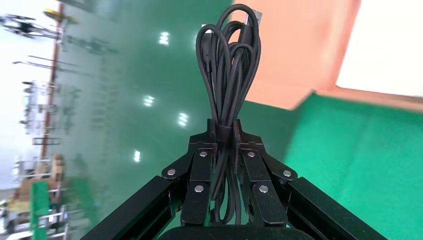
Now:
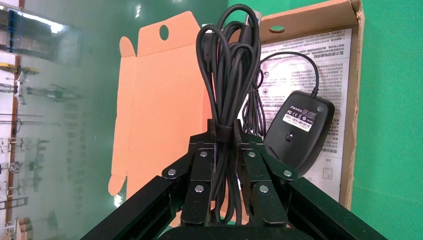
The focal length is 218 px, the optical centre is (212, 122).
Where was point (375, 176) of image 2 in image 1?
out of view
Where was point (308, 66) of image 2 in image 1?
out of view
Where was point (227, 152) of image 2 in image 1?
moved
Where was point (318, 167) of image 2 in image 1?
out of view
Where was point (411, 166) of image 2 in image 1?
out of view
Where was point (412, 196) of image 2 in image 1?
out of view
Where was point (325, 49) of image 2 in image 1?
out of view
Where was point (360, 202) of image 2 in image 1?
out of view
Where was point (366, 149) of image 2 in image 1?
out of view
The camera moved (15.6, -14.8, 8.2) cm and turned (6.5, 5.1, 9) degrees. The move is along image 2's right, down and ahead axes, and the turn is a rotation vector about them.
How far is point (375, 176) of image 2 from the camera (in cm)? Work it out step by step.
Match in image 1: out of view, so can't triangulate
Depth by eye ≈ 20.2 cm
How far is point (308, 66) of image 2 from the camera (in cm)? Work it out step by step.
Match in image 1: out of view, so can't triangulate
Depth by eye ≈ 23.9 cm
